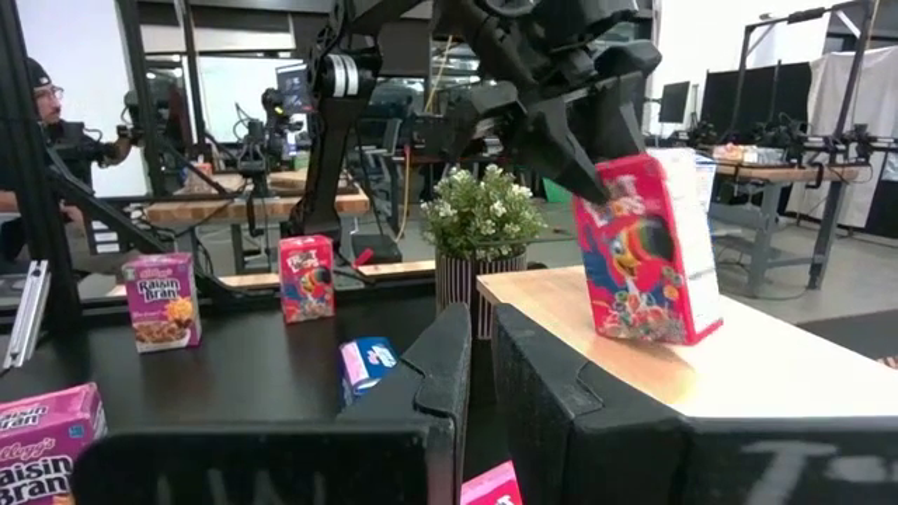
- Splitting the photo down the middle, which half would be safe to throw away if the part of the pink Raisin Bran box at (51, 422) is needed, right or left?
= right
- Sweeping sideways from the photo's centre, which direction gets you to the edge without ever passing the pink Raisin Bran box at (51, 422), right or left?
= right
